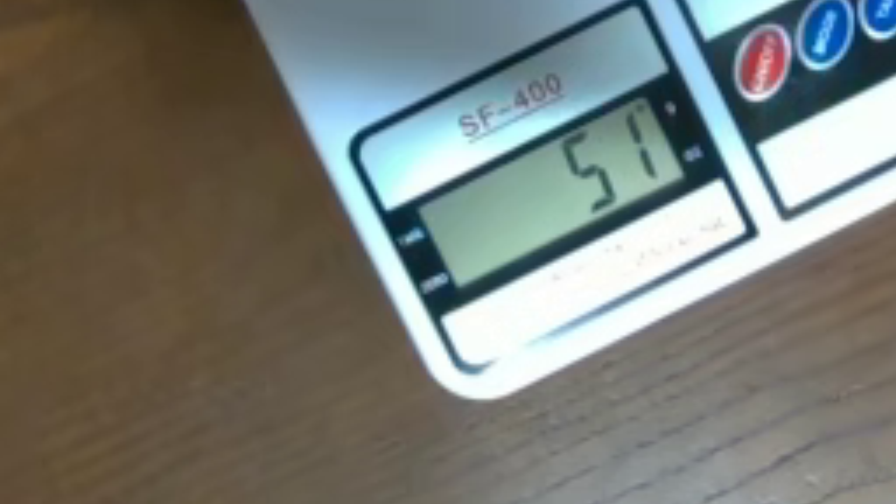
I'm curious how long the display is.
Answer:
5 cm
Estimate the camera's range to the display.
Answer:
23 cm
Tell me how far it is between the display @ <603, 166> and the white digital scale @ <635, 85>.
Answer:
2 cm
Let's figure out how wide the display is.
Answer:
2 cm
